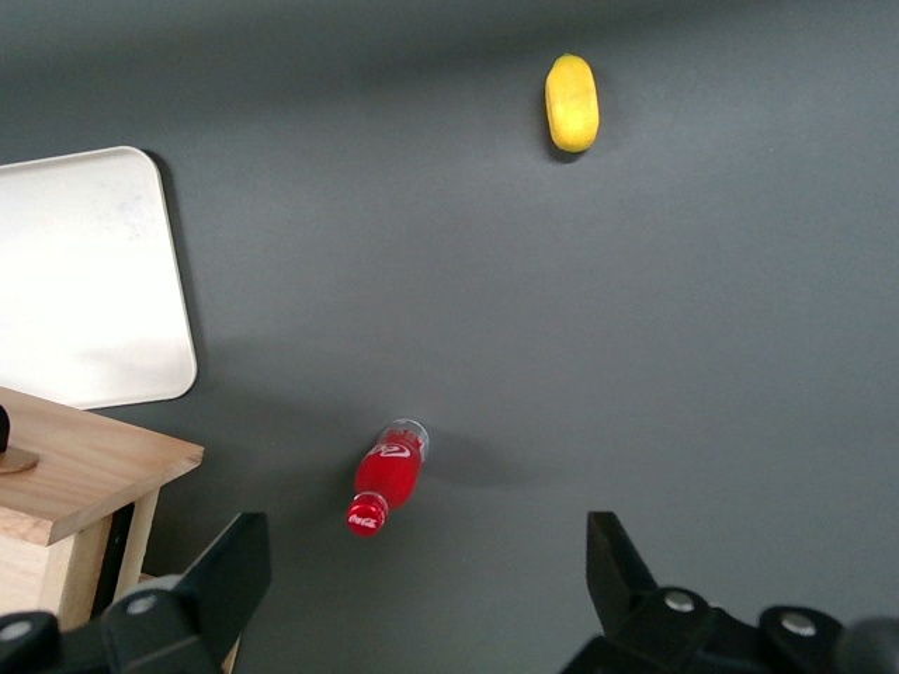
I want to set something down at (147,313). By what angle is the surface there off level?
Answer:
approx. 0 degrees
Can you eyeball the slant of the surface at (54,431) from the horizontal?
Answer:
approx. 89 degrees
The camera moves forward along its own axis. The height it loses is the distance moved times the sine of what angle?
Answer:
approx. 83 degrees
